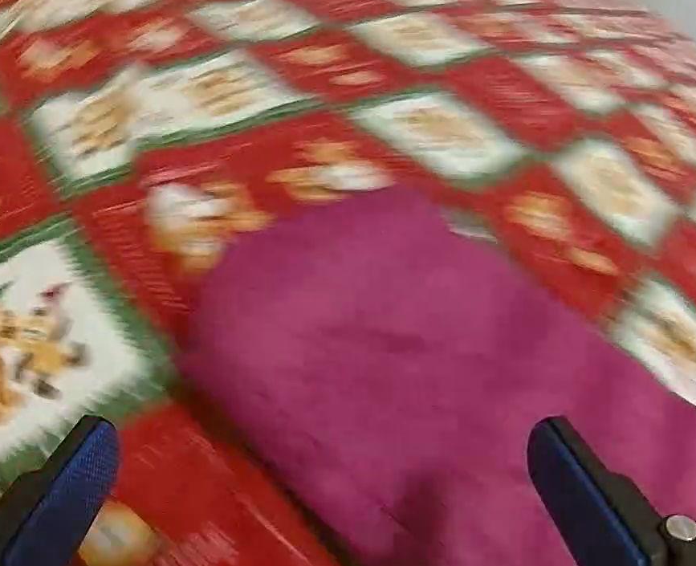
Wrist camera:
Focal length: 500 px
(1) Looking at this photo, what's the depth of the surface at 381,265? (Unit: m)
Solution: 0.178
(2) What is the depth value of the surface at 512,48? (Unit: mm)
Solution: 396
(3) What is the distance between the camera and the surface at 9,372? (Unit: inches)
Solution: 5.3
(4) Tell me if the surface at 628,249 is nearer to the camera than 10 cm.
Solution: no
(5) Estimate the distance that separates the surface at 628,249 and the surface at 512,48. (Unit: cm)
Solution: 23.4
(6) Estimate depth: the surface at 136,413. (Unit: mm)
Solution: 139
